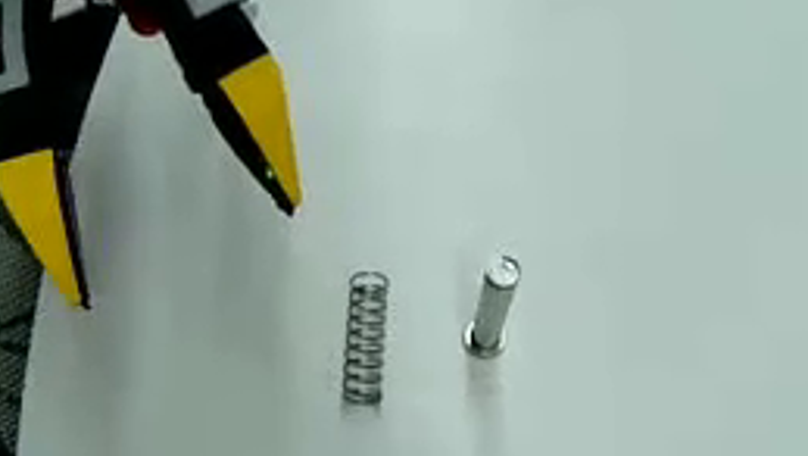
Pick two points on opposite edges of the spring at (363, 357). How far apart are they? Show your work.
Real size ≈ 5.2 cm
Opposite edges: (360, 405), (370, 274)
Apparent size = √((370 - 360)² + (405 - 274)²) = 131 px
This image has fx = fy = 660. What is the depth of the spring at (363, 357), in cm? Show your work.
Distance = focal length · real size / apparent size = 660 · 5.2 / 131 = 26.2 cm
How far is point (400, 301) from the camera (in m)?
0.273
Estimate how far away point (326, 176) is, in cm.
30.0
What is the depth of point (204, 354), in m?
0.251
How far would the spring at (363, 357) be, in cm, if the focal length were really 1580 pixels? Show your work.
Distance = focal length · real size / apparent size = 1580 · 5.2 / 131 = 62.7 cm
